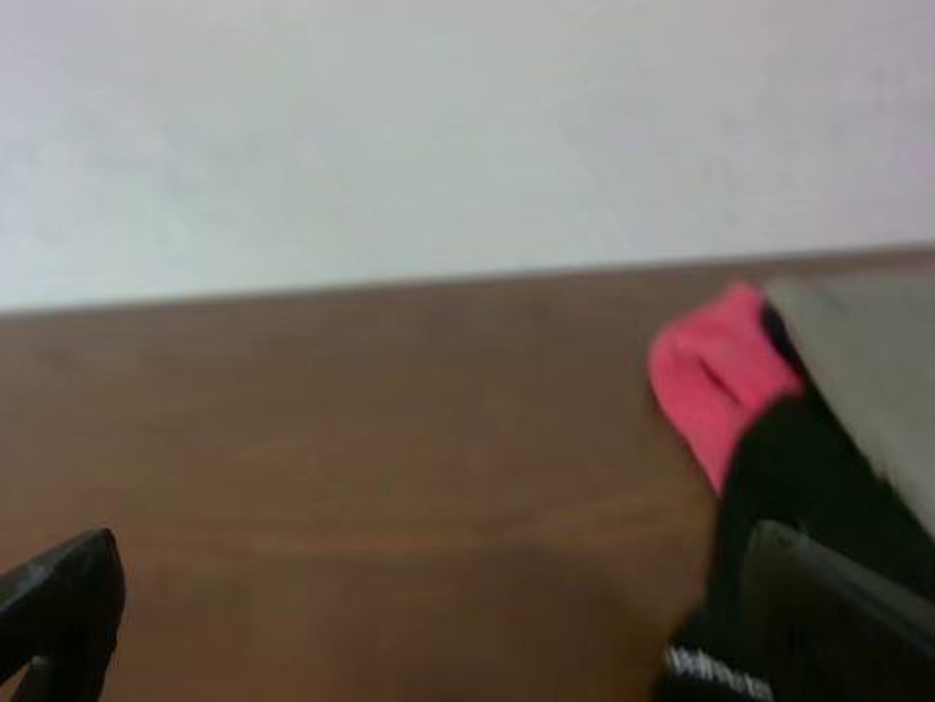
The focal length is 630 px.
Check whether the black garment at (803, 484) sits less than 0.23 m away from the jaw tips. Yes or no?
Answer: no
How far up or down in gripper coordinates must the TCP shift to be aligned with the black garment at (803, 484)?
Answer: 0.133 m down
